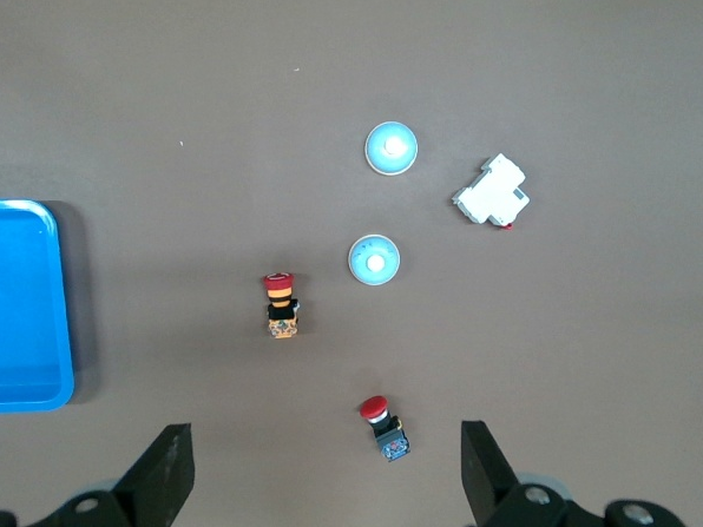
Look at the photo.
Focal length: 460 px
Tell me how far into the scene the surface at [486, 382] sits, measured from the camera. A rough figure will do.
0.61 m
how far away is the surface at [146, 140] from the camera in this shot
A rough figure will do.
0.56 m
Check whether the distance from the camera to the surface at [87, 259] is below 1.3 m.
yes
